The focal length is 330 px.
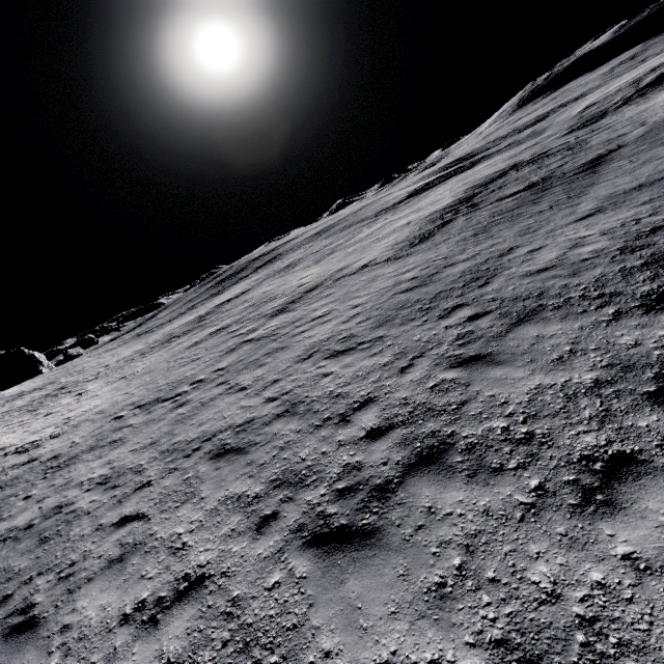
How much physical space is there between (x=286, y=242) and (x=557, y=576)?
7483 centimetres

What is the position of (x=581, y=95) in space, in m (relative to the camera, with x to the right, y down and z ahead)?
(51.95, -49.14, 69.12)

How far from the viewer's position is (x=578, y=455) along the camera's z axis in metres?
4.04

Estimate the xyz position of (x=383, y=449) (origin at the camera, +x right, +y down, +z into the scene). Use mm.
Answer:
(862, 1976, 5570)

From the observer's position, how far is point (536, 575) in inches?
127

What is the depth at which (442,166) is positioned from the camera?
72750mm

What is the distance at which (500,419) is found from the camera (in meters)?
5.04

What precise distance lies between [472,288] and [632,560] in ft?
25.2

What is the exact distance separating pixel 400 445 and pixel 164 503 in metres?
5.26

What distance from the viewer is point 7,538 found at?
852cm

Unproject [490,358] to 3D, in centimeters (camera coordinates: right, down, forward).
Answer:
(308, 52, 646)

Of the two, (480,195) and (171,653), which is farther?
(480,195)

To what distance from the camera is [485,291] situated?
9.27 m

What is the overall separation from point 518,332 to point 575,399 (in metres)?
2.30

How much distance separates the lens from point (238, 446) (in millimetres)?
7789

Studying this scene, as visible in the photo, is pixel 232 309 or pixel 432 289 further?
pixel 232 309

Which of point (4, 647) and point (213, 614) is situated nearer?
point (213, 614)

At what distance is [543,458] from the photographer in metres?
4.22

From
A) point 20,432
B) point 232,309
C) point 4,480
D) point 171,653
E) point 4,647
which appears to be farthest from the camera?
point 232,309

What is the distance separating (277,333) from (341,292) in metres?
3.90

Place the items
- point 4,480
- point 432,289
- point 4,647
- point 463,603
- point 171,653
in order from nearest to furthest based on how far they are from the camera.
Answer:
point 463,603 → point 171,653 → point 4,647 → point 432,289 → point 4,480

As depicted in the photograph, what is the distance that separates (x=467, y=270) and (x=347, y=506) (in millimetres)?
9032

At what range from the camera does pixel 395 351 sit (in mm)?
8453
